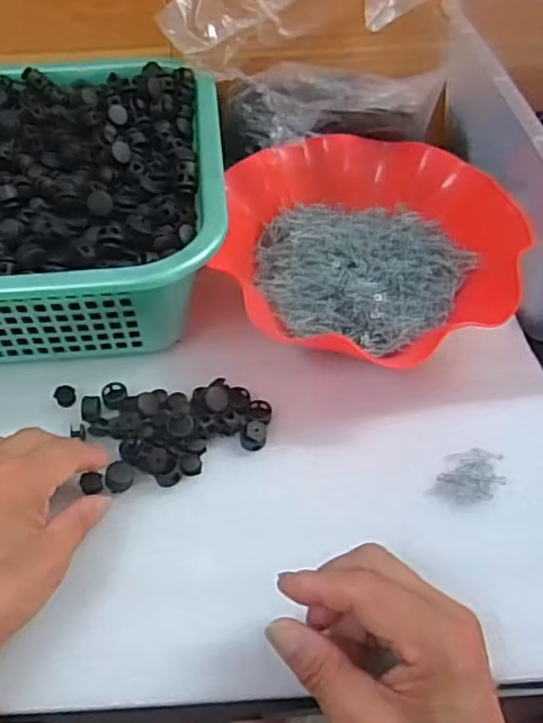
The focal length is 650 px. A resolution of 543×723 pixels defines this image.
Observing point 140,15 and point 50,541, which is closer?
point 50,541

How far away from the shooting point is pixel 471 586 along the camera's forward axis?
0.36 metres

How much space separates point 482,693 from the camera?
0.28 meters

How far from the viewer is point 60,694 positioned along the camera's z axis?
1.064ft

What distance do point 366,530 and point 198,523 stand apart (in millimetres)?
98

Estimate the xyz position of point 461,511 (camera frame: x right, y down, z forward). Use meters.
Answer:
(0.110, 0.088, 0.390)

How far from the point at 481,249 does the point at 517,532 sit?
22.0 centimetres

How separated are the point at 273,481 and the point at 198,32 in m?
0.37

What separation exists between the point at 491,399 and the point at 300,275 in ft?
0.52

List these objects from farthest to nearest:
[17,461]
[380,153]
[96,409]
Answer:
[380,153], [96,409], [17,461]

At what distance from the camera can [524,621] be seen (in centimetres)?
35.3

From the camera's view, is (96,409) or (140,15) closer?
(96,409)

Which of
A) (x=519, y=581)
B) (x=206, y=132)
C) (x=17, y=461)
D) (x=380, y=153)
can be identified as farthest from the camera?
(x=380, y=153)

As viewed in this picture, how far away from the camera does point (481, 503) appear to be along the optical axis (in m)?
0.39

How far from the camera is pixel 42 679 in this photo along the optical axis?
325 mm

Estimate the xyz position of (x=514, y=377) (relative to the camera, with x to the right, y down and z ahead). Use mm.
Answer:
(164, 11, 455)

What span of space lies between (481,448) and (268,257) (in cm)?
20.6

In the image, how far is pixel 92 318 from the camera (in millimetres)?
414

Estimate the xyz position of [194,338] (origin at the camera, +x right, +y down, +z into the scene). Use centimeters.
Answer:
(-5.7, -1.7, 47.6)

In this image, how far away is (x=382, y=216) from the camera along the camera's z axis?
525 millimetres

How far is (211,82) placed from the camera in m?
0.53

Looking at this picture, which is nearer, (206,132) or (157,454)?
(157,454)

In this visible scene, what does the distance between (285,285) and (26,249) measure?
0.18m
